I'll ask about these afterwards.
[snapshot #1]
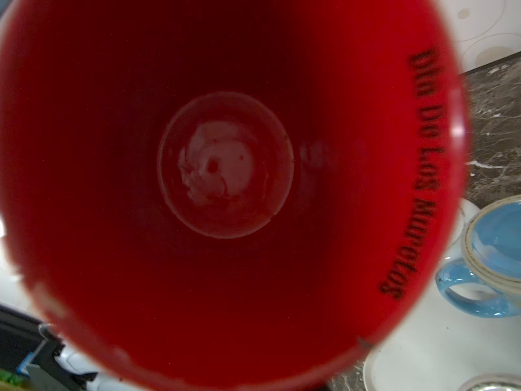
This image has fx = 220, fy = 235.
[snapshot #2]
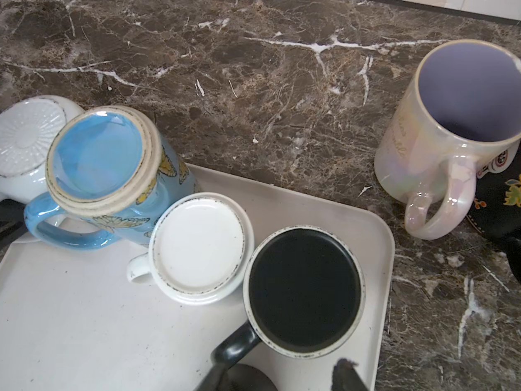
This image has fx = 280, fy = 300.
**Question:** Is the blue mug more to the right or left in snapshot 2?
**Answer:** Left

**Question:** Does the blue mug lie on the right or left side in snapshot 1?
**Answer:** Right

